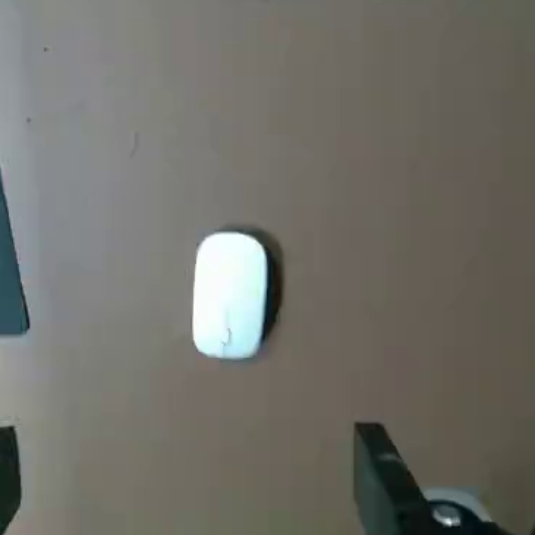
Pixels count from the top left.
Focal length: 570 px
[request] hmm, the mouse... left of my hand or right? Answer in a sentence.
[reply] Compared with the jaws, the mouse is off to the right.
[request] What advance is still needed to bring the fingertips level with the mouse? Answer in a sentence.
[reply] The fingertips would draw even with the mouse after a forward move of 299 mm.
